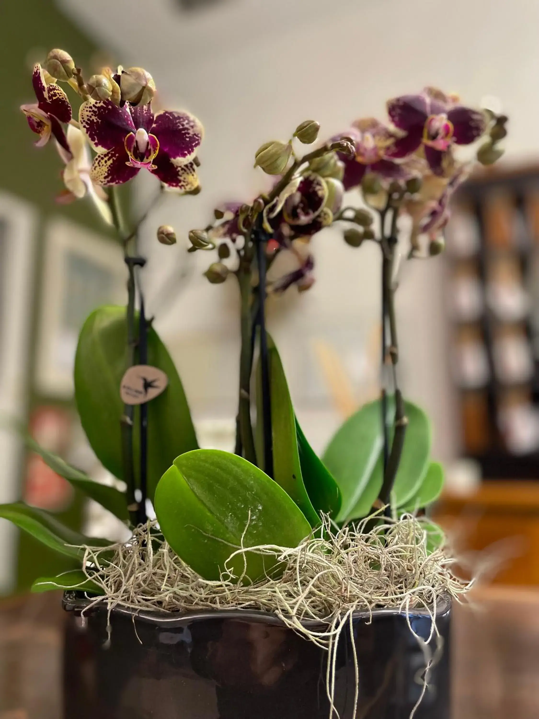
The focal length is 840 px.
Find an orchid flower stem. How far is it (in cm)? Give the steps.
Position in the image: (131, 356)
Opposite edges: (117, 189), (134, 525)
Size in the image = √((134 - 117)² + (525 - 189)²) = 336 px
Physical size ≈ 17.4 cm
Distance = focal length · physical size / size in the image = 840 · 17.4 / 336 = 43.5 cm
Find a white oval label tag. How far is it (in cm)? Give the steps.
Position in the image: (142, 384)
Opposite edges: (120, 394), (164, 374)
Size in the image = √((164 - 120)² + (394 - 374)²) = 48 px
Physical size ≈ 2.5 cm
Distance = focal length · physical size / size in the image = 840 · 2.5 / 48 = 43.8 cm
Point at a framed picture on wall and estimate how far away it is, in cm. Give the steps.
Position in the image: (72, 298)
Opposite edges: (48, 395), (90, 230)
Size in the image = √((90 - 48)² + (395 - 230)²) = 170 px
Physical size ≈ 41.5 cm
Distance = focal length · physical size / size in the image = 840 · 41.5 / 170 = 205.1 cm
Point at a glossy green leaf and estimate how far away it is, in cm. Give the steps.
Position in the image: (109, 405)
Opposite edges: (90, 314), (162, 472)
Size in the image = √((162 - 90)² + (472 - 314)²) = 174 px
Physical size ≈ 9.5 cm
Distance = focal length · physical size / size in the image = 840 · 9.5 / 174 = 45.9 cm
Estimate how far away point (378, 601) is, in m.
0.38
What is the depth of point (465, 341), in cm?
195.6
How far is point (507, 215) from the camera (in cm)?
194.7
